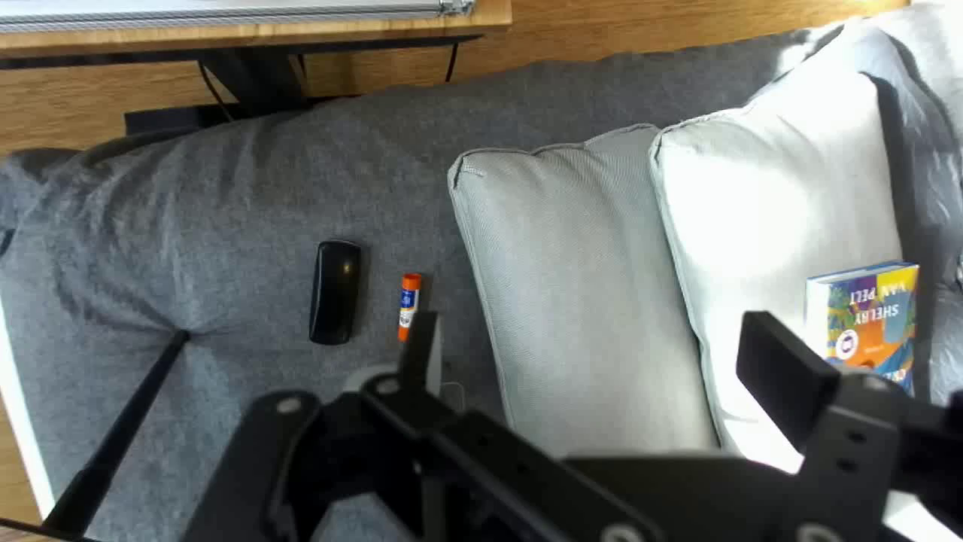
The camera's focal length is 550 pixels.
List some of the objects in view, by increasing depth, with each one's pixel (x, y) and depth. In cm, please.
- black pole: [72, 514]; 41.6 cm
- white pillow: [777, 191]; 68.4 cm
- colorful book: [863, 318]; 68.6 cm
- light gray pillow: [595, 350]; 71.0 cm
- orange glue stick: [411, 283]; 80.7 cm

